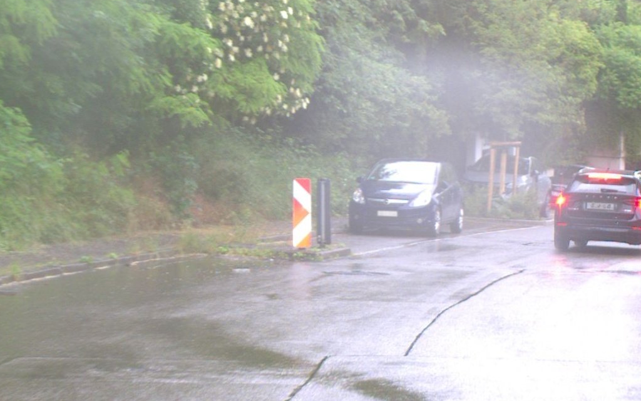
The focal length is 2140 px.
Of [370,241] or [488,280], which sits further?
[370,241]

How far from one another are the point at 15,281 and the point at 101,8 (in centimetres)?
845

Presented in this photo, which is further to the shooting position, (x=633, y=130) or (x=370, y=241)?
(x=633, y=130)

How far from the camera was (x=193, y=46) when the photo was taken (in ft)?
109

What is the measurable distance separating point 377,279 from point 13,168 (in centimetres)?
487

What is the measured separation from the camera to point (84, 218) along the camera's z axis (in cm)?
3025

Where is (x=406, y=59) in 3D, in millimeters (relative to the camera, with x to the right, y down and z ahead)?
(2015, -3285, 50476)

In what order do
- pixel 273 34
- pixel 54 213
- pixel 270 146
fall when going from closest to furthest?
pixel 54 213 → pixel 273 34 → pixel 270 146

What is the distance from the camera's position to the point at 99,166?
31.5 meters

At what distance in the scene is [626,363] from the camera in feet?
53.2

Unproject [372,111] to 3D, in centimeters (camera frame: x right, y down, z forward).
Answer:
(115, -196, 4793)

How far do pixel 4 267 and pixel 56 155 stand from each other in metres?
4.03

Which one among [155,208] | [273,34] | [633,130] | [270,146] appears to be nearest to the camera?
[155,208]

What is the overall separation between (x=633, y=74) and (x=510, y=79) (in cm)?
1635

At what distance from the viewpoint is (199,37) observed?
3298 cm

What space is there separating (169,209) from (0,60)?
607 centimetres

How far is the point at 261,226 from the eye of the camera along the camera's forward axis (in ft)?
109

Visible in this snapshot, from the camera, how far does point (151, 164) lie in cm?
3467

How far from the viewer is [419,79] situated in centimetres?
4976

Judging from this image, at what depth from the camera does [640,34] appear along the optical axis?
73.3 metres

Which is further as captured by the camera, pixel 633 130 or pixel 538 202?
pixel 633 130

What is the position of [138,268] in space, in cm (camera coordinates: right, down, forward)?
(-277, 103, 3257)

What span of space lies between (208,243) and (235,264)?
0.48 m
